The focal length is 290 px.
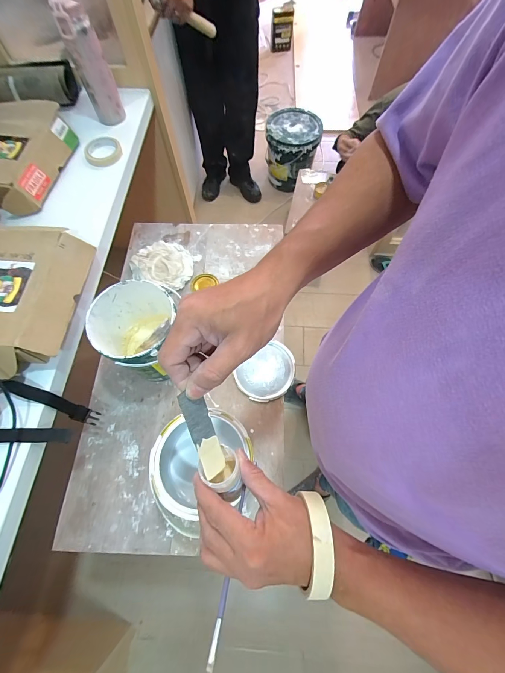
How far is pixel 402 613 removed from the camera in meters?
0.243

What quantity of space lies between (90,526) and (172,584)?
2.474ft

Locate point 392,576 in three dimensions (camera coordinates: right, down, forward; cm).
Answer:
(12.1, 20.7, 25.6)

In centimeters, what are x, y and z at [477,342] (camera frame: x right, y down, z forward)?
(13.2, 0.3, 17.2)

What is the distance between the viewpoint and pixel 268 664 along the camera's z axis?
3.416 ft

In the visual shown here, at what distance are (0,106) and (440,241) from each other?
3.718ft

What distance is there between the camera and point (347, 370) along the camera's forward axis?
275 millimetres

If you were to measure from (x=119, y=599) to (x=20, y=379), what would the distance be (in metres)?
1.020

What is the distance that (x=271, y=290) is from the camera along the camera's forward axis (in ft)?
0.840

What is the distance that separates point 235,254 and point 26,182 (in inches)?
21.01

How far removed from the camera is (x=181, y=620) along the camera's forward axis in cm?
110.7

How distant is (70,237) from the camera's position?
611mm

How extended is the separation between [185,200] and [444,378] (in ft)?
4.834

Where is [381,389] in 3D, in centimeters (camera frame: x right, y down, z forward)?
(10.4, 4.3, 23.8)

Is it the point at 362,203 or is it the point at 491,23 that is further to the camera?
the point at 362,203

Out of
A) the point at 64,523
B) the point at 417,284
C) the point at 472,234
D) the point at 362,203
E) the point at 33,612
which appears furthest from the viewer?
the point at 33,612

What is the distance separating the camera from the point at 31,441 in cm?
52.2

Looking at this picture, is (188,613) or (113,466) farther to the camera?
(188,613)

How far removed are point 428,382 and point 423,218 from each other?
0.386 ft

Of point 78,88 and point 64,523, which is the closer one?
point 64,523

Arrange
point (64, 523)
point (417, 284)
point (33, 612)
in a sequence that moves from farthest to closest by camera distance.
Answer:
1. point (33, 612)
2. point (64, 523)
3. point (417, 284)

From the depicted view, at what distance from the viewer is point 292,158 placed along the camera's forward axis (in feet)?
5.321

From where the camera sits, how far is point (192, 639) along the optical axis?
3.561 feet
